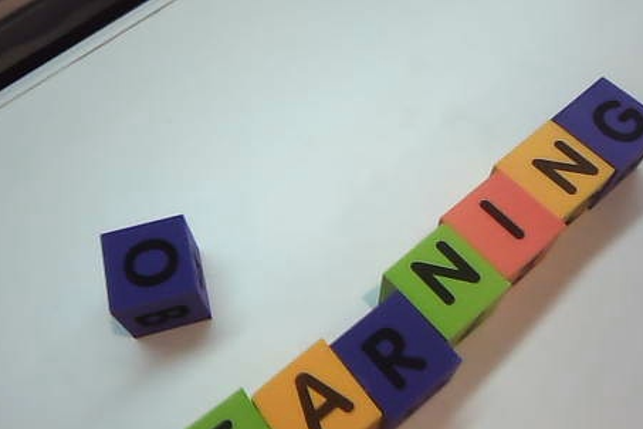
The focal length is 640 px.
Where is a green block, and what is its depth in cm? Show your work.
Position in the image: (444, 277)
Edges: (406, 256), (479, 322)
Size in the image = sqrt((479 - 406)^2 + (322 - 256)^2) = 98 px
Real size: about 4.8 cm
Depth = focal length * real size / size in the image = 640 * 4.8 / 98 = 31.3 cm
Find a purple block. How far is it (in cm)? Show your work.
Position in the image: (154, 273)
Edges: (140, 224), (166, 329)
Size in the image = sqrt((166 - 140)^2 + (329 - 224)^2) = 108 px
Real size: about 6.7 cm
Depth = focal length * real size / size in the image = 640 * 6.7 / 108 = 39.7 cm
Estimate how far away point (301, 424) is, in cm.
31.0
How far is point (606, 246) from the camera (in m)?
0.407
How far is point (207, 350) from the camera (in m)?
0.395
